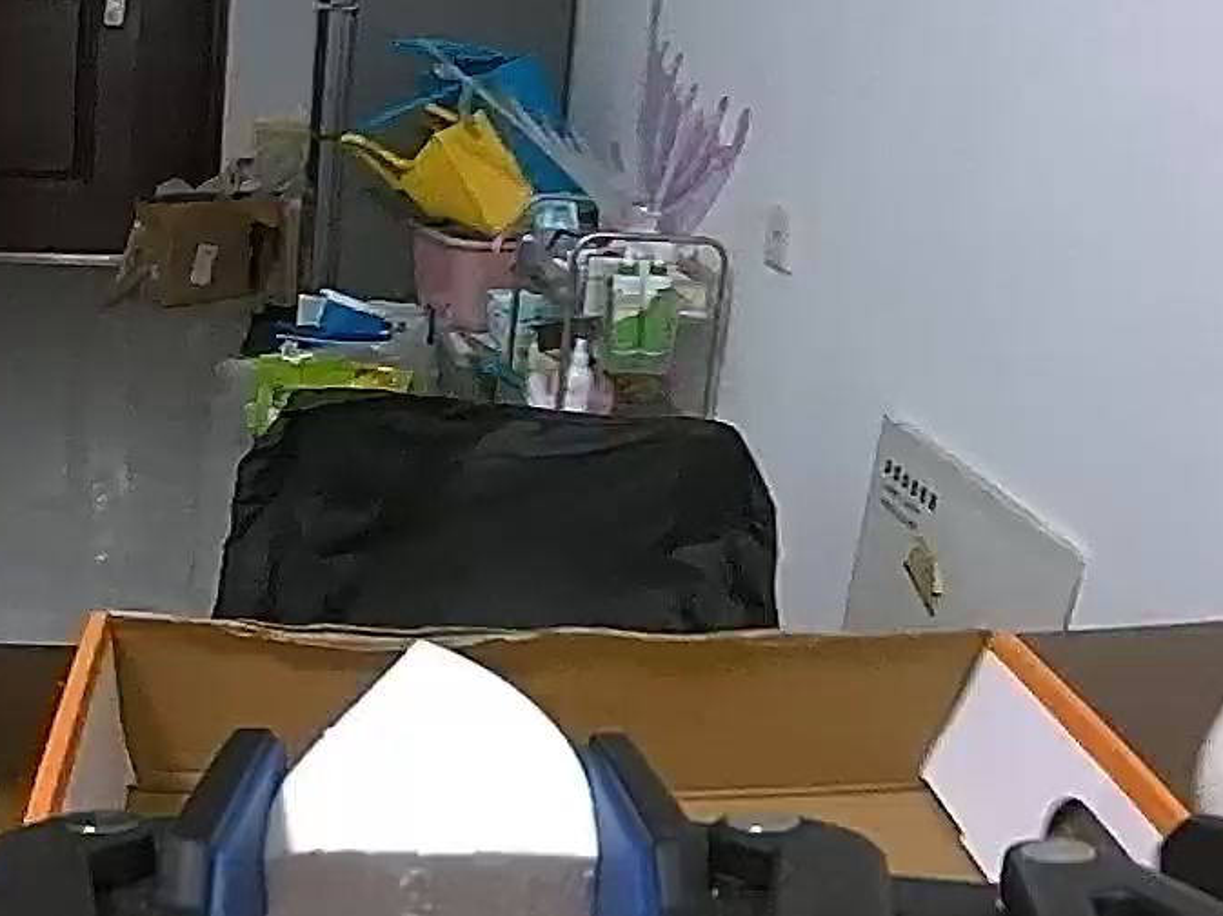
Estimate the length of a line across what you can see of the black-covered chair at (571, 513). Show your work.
True size: about 49.1 cm
Edge pixels: (231, 513), (775, 513)
Size in pixels = 775 - 231 = 544 px
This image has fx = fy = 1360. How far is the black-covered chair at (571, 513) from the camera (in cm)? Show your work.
Depth = focal length * true size / size in pixels = 1360 * 49.1 / 544 = 122.8 cm
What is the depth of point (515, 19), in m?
2.904
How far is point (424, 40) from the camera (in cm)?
269.5
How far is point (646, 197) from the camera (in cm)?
243.6
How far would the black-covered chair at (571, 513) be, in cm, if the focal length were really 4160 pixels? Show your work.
Depth = focal length * true size / size in pixels = 4160 * 49.1 / 544 = 375.5 cm
